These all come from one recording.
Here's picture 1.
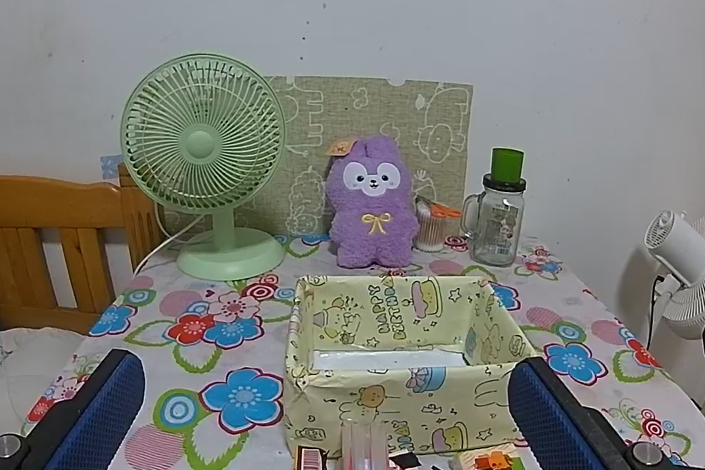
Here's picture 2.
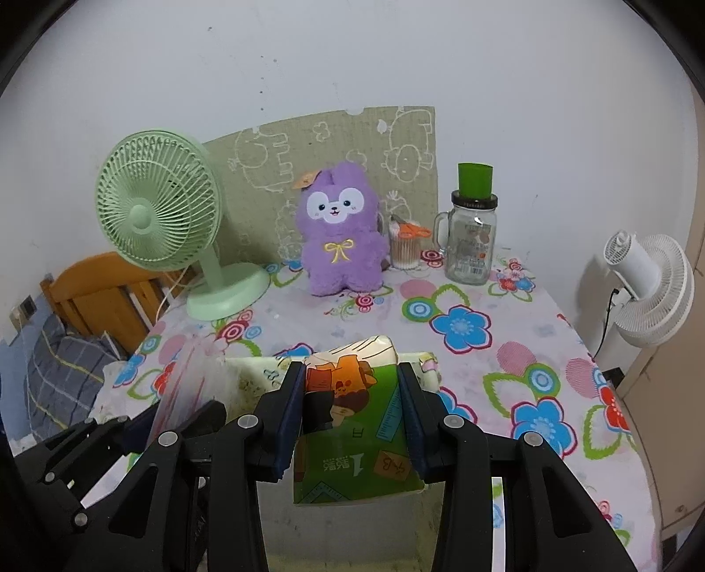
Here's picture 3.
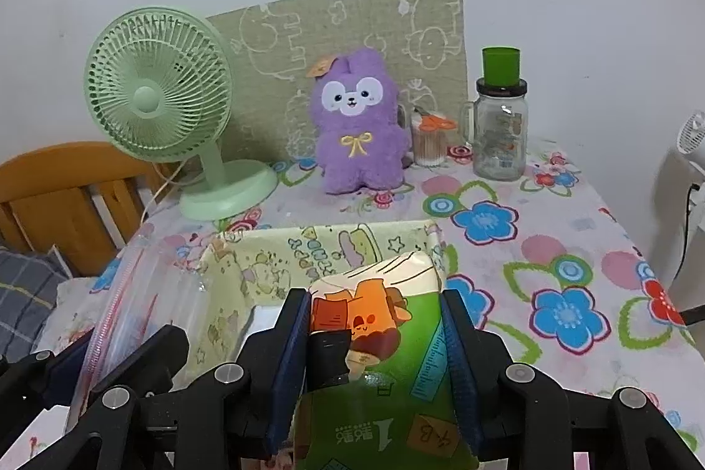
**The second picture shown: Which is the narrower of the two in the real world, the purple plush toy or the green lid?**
green lid

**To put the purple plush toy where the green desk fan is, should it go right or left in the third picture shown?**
left

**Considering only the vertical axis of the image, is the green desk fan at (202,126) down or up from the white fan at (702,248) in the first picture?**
up

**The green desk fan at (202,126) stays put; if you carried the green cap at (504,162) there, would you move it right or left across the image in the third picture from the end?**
left

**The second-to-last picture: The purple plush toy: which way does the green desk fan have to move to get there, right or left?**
right

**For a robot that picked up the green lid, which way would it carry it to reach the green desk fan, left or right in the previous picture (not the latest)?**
left

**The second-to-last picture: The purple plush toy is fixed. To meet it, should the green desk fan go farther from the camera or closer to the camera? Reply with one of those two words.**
farther

